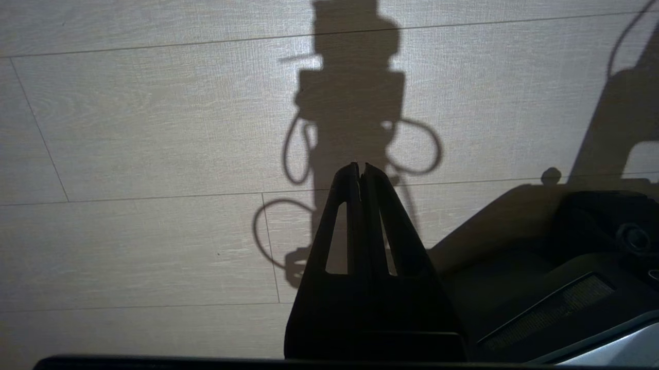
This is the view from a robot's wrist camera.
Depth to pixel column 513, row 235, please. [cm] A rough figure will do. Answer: About 48 cm
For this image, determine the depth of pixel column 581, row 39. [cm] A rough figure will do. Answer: About 38 cm
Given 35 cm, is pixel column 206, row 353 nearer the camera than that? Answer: No
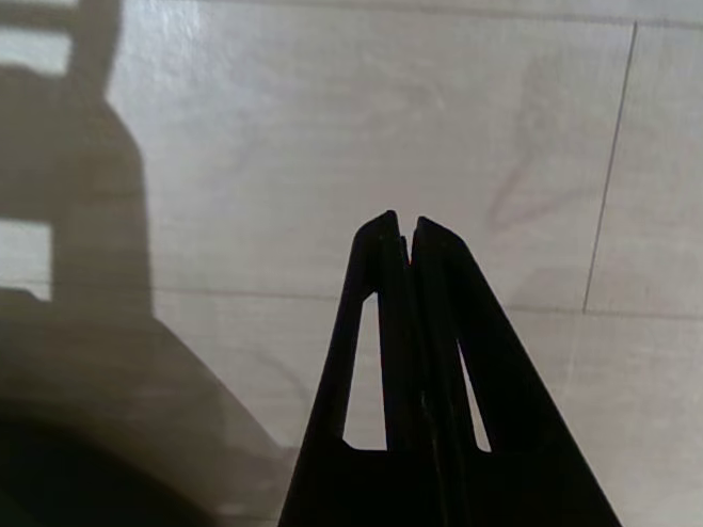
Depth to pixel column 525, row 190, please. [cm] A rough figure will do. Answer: About 45 cm
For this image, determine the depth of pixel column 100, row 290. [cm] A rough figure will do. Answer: About 48 cm
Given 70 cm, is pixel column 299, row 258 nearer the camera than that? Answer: Yes
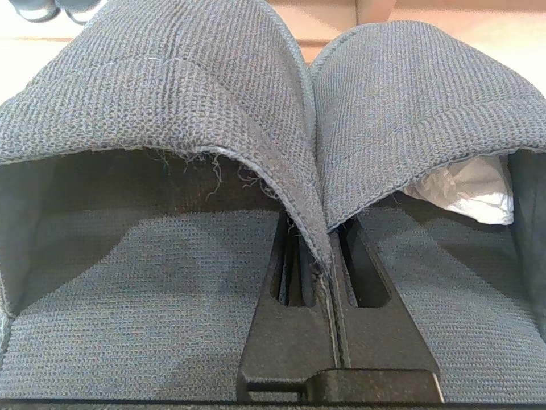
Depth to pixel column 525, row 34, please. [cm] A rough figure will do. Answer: About 71 cm
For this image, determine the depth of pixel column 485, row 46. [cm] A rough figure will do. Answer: About 70 cm
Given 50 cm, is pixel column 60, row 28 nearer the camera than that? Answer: No
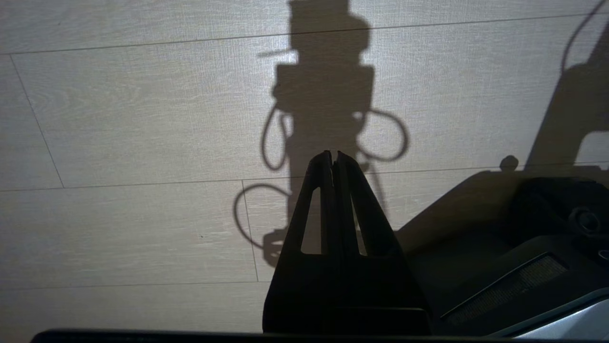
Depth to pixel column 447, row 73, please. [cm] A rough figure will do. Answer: About 40 cm
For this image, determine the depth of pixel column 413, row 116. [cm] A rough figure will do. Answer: About 42 cm
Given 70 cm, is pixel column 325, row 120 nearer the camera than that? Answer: Yes
